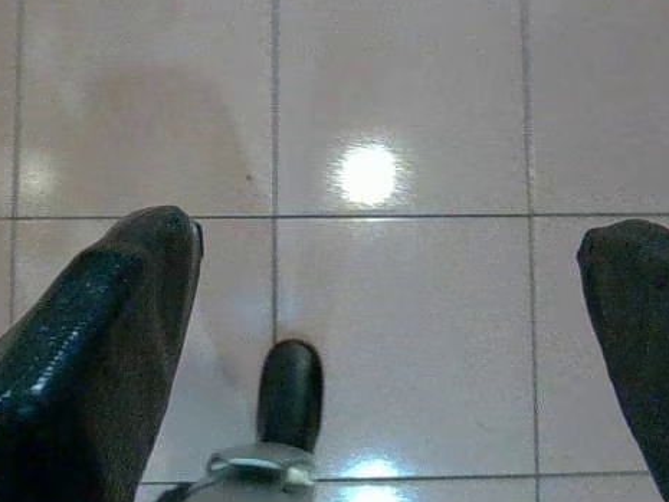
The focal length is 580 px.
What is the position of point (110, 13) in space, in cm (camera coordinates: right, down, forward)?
(-26.2, -27.7, 66.3)

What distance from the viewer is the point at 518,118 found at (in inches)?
27.44

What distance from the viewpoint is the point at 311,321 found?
2.227 feet

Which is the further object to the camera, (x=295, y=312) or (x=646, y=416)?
(x=295, y=312)

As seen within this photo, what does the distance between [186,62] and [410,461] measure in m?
0.523

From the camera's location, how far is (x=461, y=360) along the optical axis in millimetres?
687

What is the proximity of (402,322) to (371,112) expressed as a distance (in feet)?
0.815

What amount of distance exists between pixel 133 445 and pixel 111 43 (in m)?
0.685

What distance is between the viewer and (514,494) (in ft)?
2.254

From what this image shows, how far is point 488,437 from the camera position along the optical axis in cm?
68.6

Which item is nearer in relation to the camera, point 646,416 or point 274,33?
point 646,416

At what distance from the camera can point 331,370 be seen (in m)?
0.679

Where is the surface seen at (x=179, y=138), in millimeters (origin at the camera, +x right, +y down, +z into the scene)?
(-178, -129, 665)

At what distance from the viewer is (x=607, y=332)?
0.094m

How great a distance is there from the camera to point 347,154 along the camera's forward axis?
2.224ft

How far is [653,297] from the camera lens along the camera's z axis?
8.0 cm

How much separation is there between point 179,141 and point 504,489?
54.2 centimetres

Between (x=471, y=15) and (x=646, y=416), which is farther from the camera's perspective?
(x=471, y=15)

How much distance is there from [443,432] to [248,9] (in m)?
0.539

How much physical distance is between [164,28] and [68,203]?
0.758ft

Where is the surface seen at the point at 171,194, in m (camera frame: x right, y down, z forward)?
(-0.186, -0.065, 0.666)
